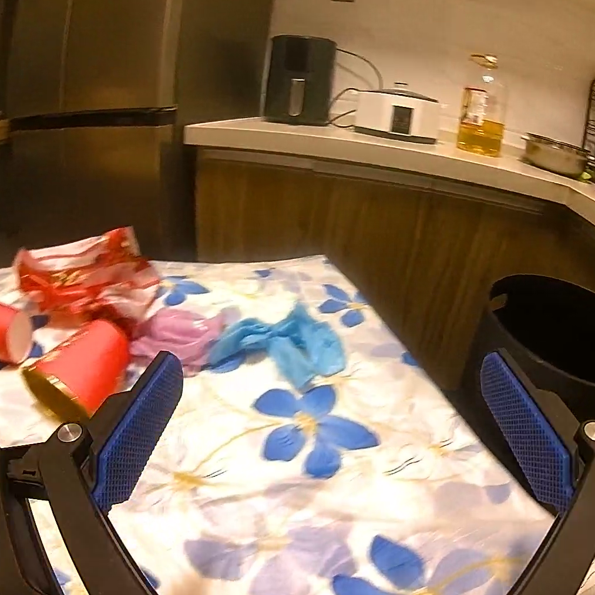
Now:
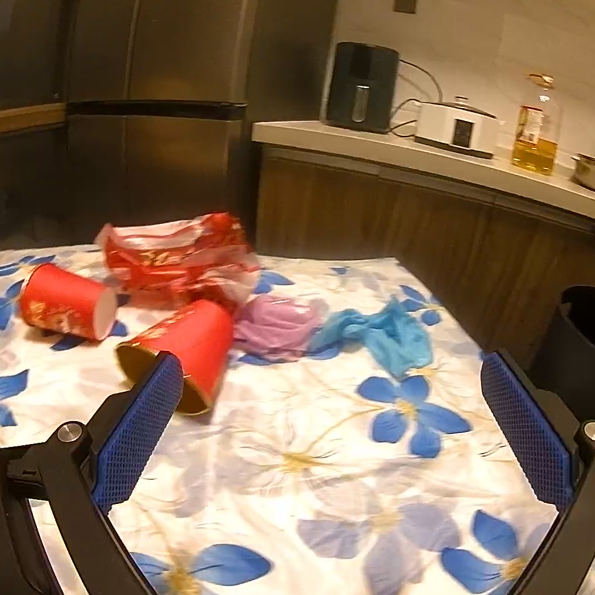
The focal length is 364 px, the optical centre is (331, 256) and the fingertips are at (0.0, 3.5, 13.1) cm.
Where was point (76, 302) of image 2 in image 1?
out of view
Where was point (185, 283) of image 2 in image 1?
[85, 304]
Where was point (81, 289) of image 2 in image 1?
out of view
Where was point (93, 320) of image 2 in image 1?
[8, 344]
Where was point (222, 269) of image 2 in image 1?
[116, 287]
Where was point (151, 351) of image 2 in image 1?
[45, 376]
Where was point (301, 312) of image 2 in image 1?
[197, 325]
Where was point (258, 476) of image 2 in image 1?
[148, 495]
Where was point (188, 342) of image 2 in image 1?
[81, 364]
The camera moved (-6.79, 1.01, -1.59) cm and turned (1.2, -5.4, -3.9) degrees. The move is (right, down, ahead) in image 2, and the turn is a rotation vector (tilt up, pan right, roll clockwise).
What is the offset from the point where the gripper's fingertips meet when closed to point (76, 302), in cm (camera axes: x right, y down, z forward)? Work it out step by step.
In image 1: out of view, so can't triangulate
Depth ≈ 26.0 cm
Right of the camera ≈ -22.4 cm
Down from the camera ≈ 4.1 cm
Offset = (right, down, depth) − fingertips = (-22.4, 4.1, 26.0) − (0.0, 3.5, 13.1) = (-22.4, 0.6, 12.9) cm
Between the fingers? no
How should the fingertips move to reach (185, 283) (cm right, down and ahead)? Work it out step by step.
In image 1: (85, 304)
Lens distortion: too large to triangulate
Depth ≈ 30.4 cm
Right of the camera ≈ -12.9 cm
Down from the camera ≈ 2.4 cm
Offset = (right, down, depth) − fingertips = (-12.9, 2.4, 30.4) − (0.0, 3.5, 13.1) = (-12.9, -1.1, 17.3) cm
Between the fingers? no
